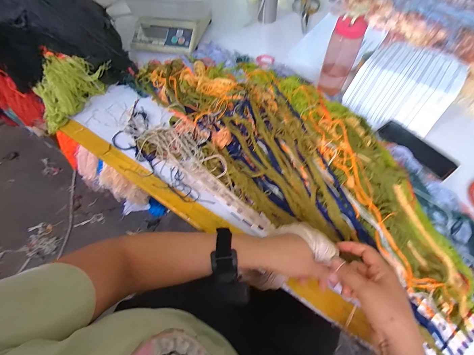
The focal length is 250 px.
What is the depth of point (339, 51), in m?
0.553
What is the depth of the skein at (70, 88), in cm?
61.9
